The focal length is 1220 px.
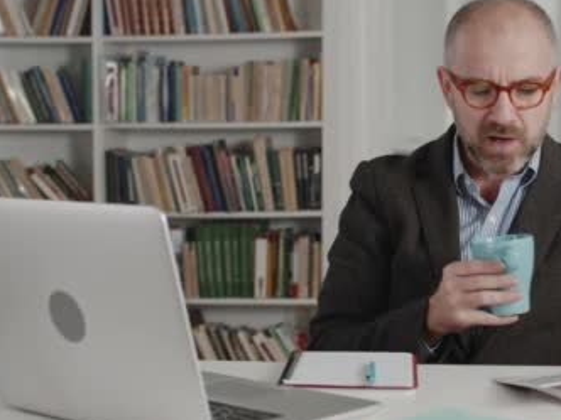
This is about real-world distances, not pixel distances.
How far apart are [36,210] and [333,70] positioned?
3.17 metres

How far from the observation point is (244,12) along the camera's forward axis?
177 inches

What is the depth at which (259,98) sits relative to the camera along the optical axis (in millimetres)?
4469

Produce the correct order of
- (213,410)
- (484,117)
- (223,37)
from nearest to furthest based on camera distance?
1. (213,410)
2. (484,117)
3. (223,37)

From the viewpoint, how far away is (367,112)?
177 inches

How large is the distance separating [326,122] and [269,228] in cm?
47

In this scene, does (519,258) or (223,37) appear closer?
(519,258)

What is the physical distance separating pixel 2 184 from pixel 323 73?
4.06 feet

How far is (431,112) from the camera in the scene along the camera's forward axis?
15.1 ft

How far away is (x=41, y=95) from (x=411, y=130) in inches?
54.2

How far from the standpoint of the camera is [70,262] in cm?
132

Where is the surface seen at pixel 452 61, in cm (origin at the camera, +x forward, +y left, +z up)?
(201, -28, 25)

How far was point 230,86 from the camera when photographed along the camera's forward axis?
177 inches

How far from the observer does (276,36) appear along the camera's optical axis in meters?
4.42

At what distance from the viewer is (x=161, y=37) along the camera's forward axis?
4463 millimetres

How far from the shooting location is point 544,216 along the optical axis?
201 centimetres

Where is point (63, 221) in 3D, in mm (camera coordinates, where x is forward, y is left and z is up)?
(1305, 228, -12)

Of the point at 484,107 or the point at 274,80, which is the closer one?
the point at 484,107

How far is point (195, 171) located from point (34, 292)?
10.3ft

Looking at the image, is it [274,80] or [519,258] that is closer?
[519,258]

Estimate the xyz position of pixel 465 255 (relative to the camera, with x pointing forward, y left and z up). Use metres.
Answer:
(2.07, -0.31, -0.08)

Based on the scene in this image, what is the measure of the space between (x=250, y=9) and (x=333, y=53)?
1.14 ft

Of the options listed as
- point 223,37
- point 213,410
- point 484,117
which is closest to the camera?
point 213,410
